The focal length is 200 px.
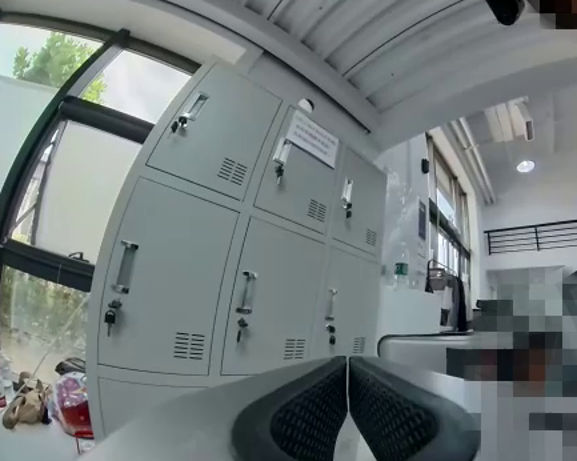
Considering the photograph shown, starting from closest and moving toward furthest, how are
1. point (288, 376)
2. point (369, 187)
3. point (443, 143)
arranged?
point (288, 376), point (369, 187), point (443, 143)

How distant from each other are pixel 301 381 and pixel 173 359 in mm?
476

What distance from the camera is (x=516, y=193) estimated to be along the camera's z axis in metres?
3.752

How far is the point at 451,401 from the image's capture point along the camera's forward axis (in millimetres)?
40

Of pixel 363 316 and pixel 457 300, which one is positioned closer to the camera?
pixel 363 316

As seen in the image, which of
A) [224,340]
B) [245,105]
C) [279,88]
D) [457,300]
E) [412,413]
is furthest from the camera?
[457,300]

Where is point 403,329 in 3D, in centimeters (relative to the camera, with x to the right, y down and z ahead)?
(47.2, 42.1, 68.9)

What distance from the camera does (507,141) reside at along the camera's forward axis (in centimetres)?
316.5

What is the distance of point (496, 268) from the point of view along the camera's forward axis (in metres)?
3.860

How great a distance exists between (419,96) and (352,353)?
6.289 feet

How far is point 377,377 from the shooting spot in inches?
2.71

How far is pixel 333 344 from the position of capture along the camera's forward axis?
602 millimetres

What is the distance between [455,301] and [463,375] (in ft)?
8.239

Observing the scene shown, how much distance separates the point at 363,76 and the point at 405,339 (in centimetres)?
196.8

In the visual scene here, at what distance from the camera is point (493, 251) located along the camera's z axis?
13.517ft

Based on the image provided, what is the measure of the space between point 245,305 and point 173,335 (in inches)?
7.28

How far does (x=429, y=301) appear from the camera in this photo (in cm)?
81.4

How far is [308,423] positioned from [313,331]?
0.571 m

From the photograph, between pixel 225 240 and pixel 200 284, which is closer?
pixel 200 284

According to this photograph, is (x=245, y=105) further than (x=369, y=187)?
No

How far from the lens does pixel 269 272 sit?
556 millimetres

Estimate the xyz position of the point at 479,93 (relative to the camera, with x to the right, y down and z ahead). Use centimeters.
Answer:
(122.0, -103.6, 88.4)

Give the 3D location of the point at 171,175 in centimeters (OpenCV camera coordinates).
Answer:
(-28.6, -13.6, 48.1)
